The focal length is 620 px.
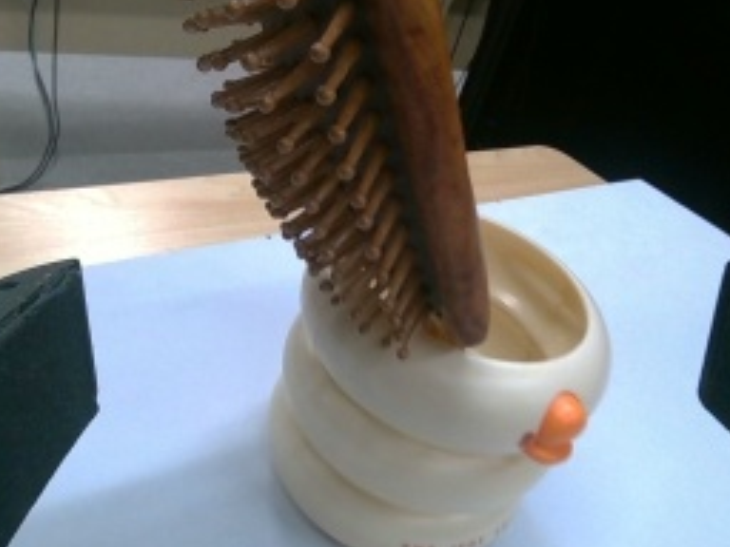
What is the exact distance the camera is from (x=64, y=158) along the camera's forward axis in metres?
1.579

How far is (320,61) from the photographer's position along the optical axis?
91mm

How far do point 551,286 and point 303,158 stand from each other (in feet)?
0.438

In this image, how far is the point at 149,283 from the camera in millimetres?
307

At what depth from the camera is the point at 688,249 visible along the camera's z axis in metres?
0.489

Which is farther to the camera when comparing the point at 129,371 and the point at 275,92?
the point at 129,371

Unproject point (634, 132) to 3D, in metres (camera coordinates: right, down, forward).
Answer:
(0.501, -0.264, 1.180)

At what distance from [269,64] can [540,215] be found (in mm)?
402

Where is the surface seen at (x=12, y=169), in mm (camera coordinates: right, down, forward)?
(-863, -255, 1462)

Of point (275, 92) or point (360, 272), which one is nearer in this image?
point (275, 92)

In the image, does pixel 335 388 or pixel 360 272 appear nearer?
pixel 360 272

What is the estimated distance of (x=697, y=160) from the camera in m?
1.081

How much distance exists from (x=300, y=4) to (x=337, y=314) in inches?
4.07

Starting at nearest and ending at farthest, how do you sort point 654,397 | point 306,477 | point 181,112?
point 306,477, point 654,397, point 181,112

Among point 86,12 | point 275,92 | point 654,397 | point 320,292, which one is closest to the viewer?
point 275,92

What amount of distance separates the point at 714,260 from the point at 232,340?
15.16 inches

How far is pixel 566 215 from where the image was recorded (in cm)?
48.6

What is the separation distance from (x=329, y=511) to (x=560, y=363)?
0.313ft

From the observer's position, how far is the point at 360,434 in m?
0.193

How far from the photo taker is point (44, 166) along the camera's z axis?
4.909ft

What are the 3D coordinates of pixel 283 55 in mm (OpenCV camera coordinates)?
(-14, -36, 102)

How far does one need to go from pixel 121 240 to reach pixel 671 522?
1.016 feet

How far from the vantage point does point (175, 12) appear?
54.39 inches
